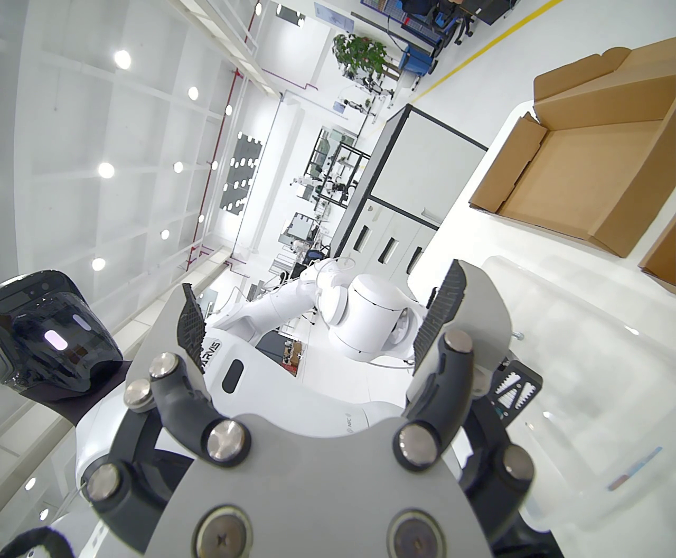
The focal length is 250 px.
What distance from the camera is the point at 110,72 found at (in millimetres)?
2683

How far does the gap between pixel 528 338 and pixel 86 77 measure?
4213 millimetres

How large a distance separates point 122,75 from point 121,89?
0.16 metres

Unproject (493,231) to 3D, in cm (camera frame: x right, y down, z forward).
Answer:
(38.2, -9.8, 56.5)

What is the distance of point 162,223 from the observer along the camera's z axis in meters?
4.61

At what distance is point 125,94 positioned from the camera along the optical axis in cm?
300.0

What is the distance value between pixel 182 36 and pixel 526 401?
5.24 metres

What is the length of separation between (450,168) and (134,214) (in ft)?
15.29

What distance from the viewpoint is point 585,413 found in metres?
0.28

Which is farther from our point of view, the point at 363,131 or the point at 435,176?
the point at 363,131

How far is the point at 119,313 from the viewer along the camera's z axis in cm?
442.0

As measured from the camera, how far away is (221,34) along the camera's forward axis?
11.815ft

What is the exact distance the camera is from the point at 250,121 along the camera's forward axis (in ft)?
17.97

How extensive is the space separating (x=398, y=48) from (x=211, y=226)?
17.987ft

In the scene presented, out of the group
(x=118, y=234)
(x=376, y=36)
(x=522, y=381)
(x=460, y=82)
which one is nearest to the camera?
(x=522, y=381)

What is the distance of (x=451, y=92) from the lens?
3.17 meters

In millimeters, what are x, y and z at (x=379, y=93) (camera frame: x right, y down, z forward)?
(1028, -3539, 4808)

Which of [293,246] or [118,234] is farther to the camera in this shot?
[293,246]

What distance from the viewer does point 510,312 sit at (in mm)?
440

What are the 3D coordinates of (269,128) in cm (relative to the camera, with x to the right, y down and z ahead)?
(-128.4, -320.0, 549.4)

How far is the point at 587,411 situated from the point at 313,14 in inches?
251.39

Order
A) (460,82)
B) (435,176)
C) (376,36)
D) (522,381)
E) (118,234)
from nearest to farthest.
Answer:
(522,381) → (435,176) → (460,82) → (118,234) → (376,36)

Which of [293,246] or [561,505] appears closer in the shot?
[561,505]
